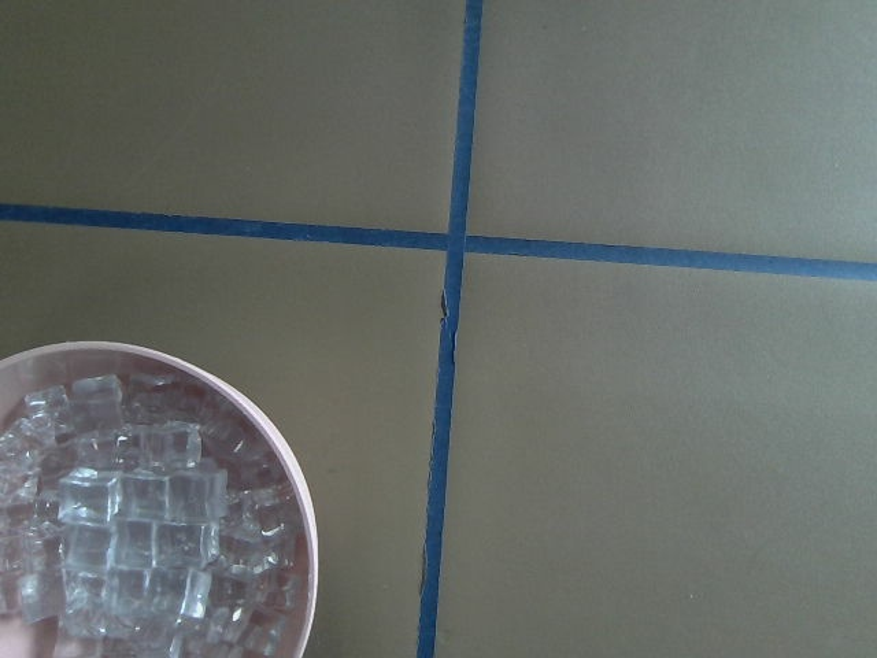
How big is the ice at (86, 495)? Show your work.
Real size ≈ 2.9 cm
Edges: (59, 495), (118, 495)
Size in the image = 118 − 59 = 59 px
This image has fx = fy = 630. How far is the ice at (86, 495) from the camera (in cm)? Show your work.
Distance = focal length × real size / size in the image = 630 × 2.9 / 59 = 31.0 cm
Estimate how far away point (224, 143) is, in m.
0.38
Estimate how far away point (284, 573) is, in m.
0.32
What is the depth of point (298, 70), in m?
0.38
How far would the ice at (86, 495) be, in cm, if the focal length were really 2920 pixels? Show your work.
Distance = focal length × real size / size in the image = 2920 × 2.9 / 59 = 143.5 cm
